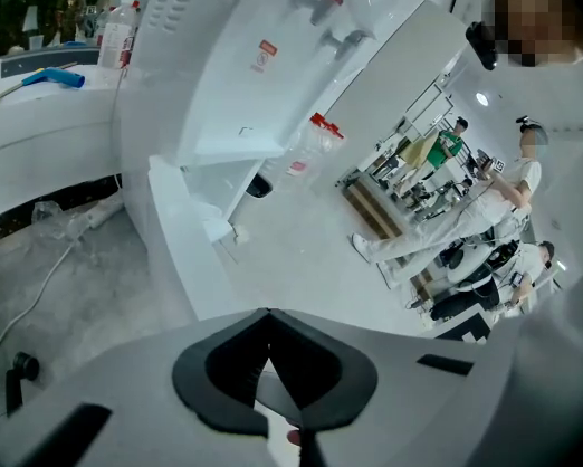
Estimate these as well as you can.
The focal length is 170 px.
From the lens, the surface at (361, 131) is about 110.5 centimetres away.
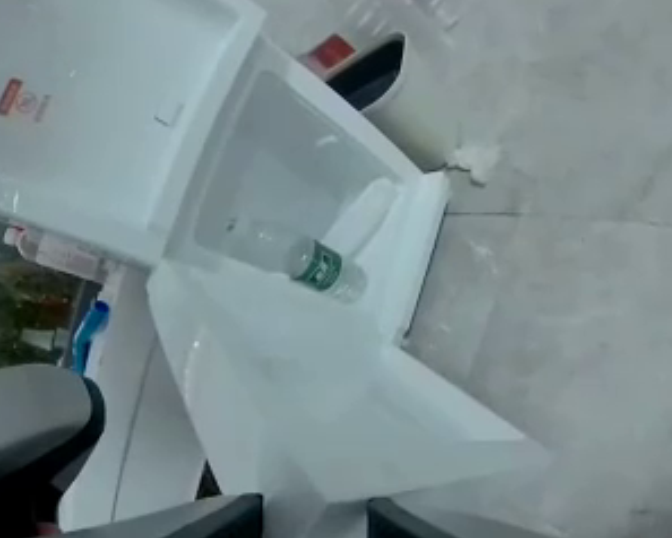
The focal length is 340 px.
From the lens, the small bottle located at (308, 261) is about 46.6 centimetres away.
